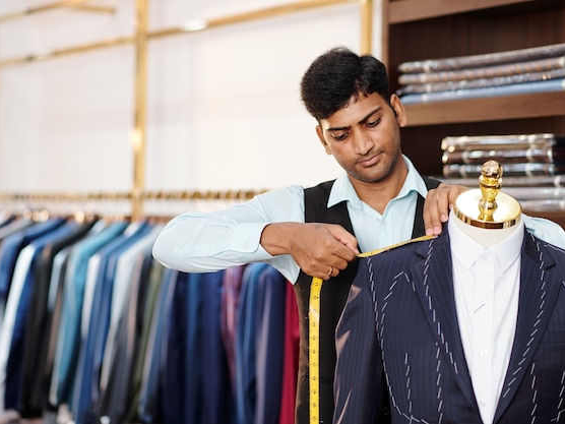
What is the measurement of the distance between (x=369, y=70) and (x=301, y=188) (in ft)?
1.25

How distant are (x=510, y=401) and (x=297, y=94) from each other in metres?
2.80

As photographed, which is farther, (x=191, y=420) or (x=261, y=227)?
(x=191, y=420)

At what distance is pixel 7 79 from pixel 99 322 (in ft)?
7.65

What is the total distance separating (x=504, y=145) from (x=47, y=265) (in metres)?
2.43

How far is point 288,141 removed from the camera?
4445 mm

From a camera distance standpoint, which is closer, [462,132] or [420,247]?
[420,247]

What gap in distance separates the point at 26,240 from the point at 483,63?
2.64 meters

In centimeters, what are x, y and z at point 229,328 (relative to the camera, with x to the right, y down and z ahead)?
(-21, 46, 372)

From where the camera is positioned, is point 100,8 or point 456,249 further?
point 100,8

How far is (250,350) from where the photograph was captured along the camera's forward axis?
3554 mm

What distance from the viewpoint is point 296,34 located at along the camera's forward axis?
4375mm

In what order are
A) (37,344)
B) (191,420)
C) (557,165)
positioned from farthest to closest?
(37,344)
(191,420)
(557,165)

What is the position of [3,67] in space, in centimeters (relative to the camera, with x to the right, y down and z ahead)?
(-168, -87, 565)

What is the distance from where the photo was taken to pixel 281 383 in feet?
11.4

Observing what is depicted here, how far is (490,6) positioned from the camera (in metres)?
2.85

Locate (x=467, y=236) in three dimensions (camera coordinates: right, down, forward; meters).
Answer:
(0.36, 0.05, 1.82)

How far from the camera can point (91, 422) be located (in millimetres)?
4133

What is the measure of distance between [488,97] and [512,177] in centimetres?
26

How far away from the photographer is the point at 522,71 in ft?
9.39

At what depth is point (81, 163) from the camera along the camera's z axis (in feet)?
18.6

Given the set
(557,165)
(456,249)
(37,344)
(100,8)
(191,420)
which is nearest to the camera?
(456,249)

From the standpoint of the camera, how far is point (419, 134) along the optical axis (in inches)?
126
